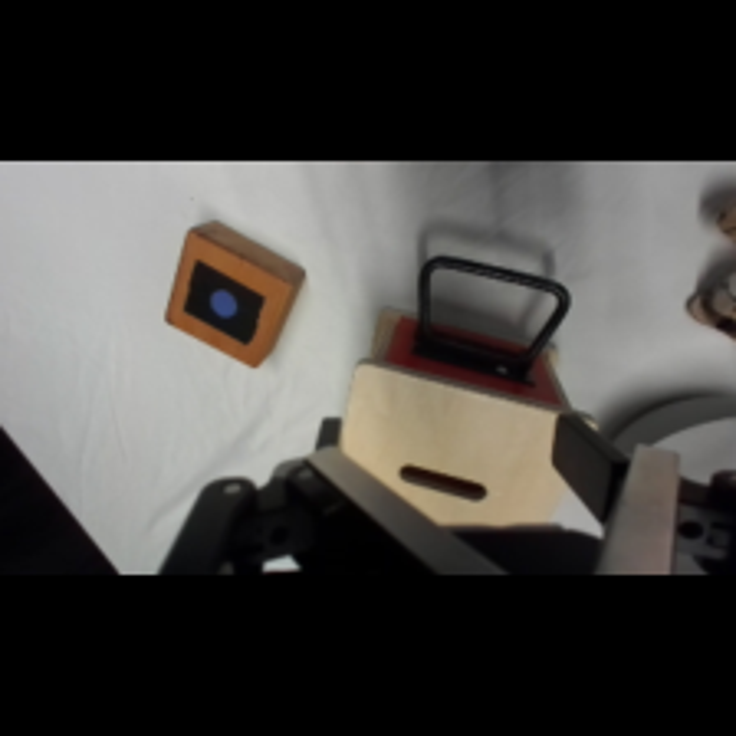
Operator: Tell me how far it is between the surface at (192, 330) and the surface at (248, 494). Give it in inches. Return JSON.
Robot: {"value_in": 11.0}
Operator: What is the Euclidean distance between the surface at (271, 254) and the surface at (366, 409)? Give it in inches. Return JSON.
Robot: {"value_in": 6.4}
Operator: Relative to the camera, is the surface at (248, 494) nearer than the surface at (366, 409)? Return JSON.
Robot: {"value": true}
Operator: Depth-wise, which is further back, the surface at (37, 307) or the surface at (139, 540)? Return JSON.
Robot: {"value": "surface at (139, 540)"}
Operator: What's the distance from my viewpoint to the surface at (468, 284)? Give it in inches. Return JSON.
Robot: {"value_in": 12.7}
